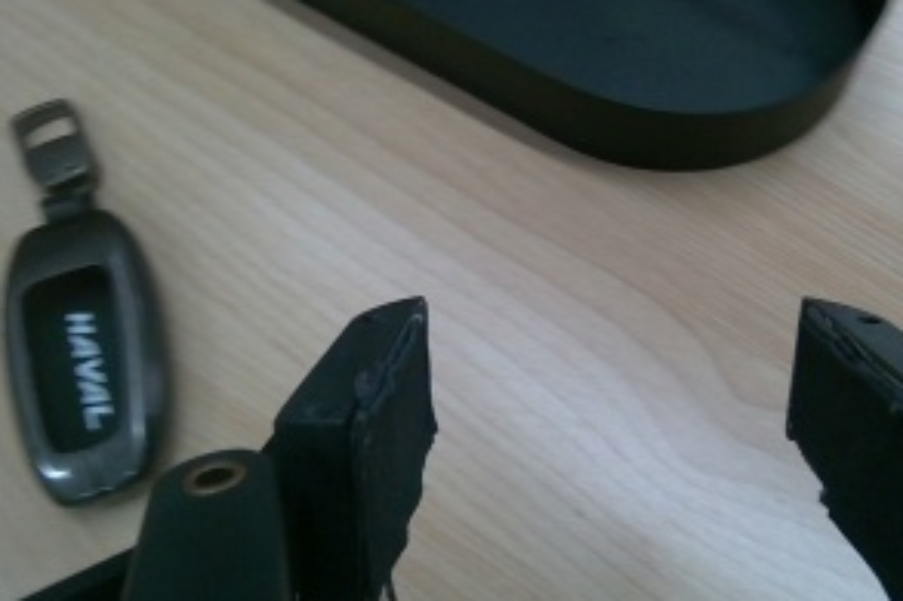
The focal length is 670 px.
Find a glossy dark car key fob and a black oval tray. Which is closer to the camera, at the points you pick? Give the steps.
Glossy dark car key fob: at (84, 337), depth ≈ 18.6 cm
Black oval tray: at (661, 47), depth ≈ 25.3 cm
Comparison: 18.6 < 25.3
Closer: glossy dark car key fob
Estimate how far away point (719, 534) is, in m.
0.179
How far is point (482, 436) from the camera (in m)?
0.191
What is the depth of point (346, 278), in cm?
21.2
